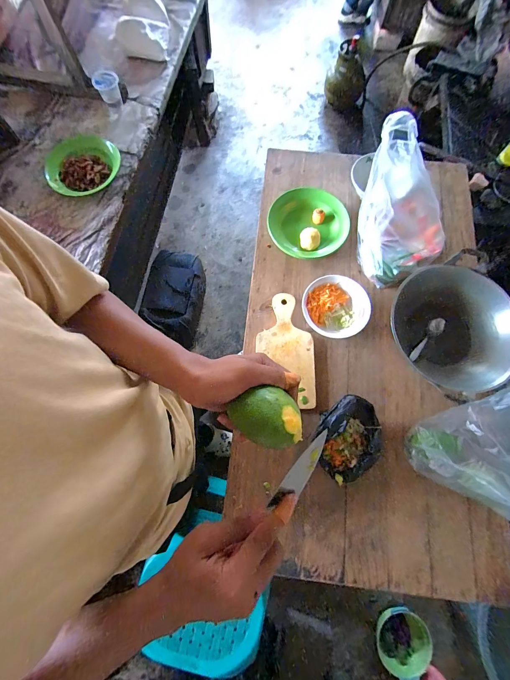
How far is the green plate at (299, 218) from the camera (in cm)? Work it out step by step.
Edges: (266, 223), (350, 223)
Physical span ~ 22.3 cm
Apparent span = 350 - 266 = 84 px
Focal length ~ 280 px
Distance = focal length * physical span / apparent span = 280 * 22.3 / 84 = 74.3 cm
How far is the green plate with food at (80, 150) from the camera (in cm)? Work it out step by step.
Edges: (44, 166), (120, 165)
Physical span ~ 22.4 cm
Apparent span = sqrt((120 - 44)**2 + (166 - 165)**2) = 76 px
Distance = focal length * physical span / apparent span = 280 * 22.4 / 76 = 82.5 cm
